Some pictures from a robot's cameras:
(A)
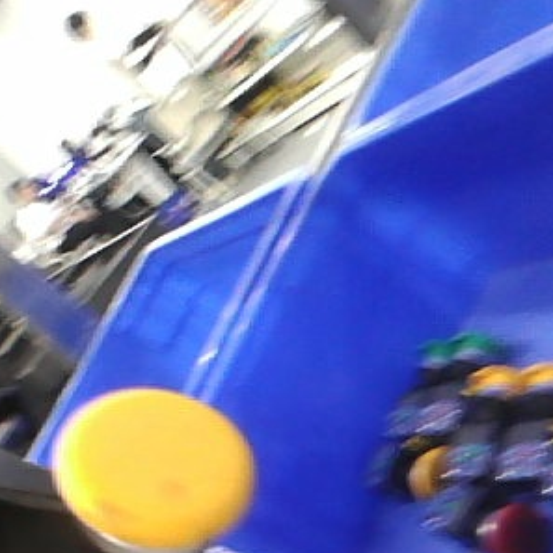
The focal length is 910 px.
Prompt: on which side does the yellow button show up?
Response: left

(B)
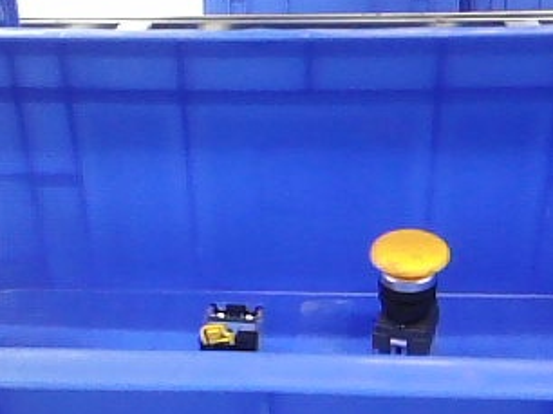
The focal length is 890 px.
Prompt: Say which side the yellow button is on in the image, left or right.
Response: right

